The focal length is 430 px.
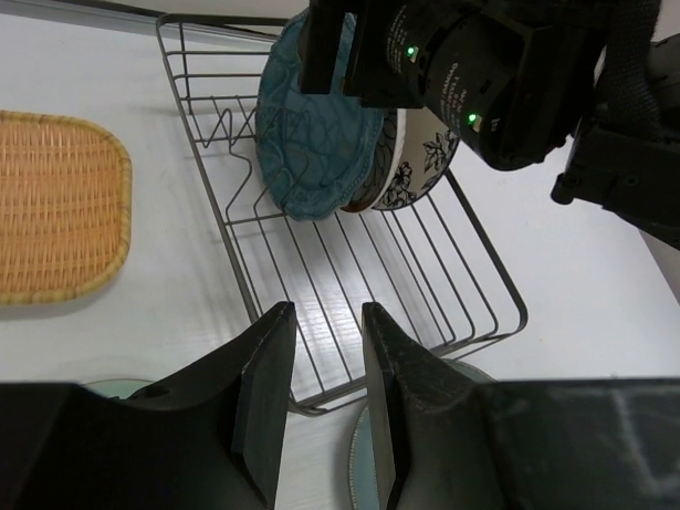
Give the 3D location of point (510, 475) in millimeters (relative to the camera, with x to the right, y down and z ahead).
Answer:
(13, 16, 31)

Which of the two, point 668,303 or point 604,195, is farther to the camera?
point 668,303

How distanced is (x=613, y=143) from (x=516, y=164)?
0.140 feet

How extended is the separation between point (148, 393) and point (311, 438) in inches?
13.87

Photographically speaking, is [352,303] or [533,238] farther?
[533,238]

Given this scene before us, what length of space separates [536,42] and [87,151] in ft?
1.388

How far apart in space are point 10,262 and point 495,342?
0.496 meters

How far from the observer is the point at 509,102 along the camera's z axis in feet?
0.559

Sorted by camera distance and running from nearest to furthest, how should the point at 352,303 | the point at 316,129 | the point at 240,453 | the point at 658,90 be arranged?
1. the point at 240,453
2. the point at 658,90
3. the point at 316,129
4. the point at 352,303

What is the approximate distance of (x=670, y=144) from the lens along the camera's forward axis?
14.6 cm

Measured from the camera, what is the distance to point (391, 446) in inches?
2.90

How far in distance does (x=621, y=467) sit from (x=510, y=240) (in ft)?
2.038

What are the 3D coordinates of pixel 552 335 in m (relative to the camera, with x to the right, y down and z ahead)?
(0.276, 0.105, 0.555)

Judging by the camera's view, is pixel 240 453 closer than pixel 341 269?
Yes

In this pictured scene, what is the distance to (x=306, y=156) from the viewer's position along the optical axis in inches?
17.56

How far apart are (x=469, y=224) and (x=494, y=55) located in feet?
1.443

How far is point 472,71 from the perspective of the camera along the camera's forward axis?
0.583ft

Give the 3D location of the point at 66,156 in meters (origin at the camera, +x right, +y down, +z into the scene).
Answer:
(-0.266, -0.096, 0.421)

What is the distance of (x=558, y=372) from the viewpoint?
20.88 inches

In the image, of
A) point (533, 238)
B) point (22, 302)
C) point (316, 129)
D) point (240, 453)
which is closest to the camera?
point (240, 453)

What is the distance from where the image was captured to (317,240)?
49.2 cm

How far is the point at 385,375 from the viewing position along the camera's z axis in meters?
0.084

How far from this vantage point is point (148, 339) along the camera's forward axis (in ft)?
1.258
